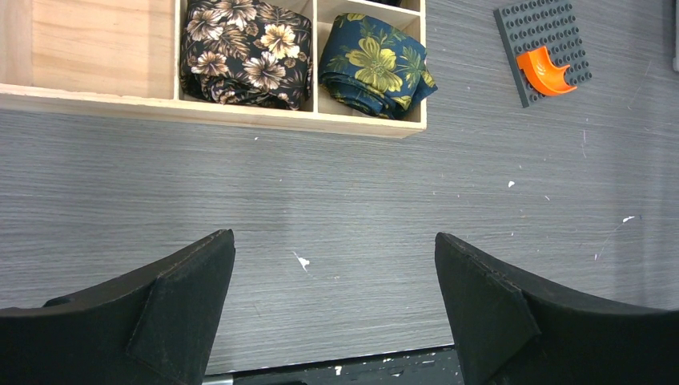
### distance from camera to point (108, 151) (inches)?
I'd say 11.2 inches.

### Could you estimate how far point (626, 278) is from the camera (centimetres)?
Point (626, 278) sits about 50.3 centimetres away.

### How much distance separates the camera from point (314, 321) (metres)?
The camera is 0.343 metres from point (314, 321).

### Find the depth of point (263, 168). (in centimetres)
It's about 32.8 centimetres away.

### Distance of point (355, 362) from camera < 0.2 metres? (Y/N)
N

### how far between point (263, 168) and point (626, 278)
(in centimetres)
That's roughly 54.6 centimetres.

